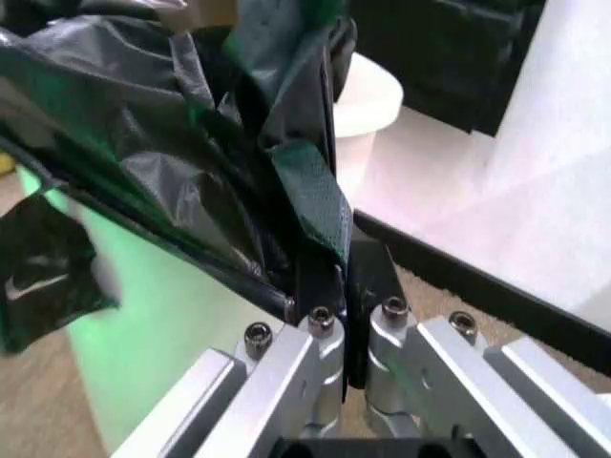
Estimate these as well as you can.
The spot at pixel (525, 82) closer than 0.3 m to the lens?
No.

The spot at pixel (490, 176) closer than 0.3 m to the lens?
No.

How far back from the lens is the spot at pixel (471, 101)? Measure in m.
0.395 m.

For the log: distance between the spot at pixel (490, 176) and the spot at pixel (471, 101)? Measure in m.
0.108 m.

